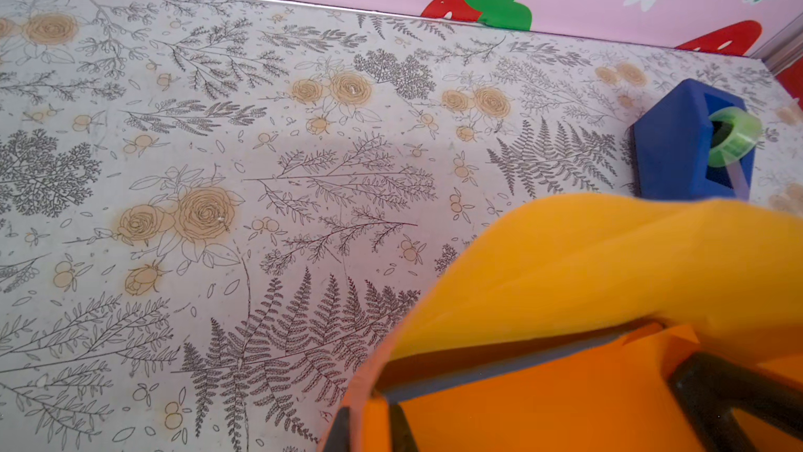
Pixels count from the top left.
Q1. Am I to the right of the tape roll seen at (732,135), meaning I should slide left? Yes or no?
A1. no

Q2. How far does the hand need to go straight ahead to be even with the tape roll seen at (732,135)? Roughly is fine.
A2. 0.23 meters

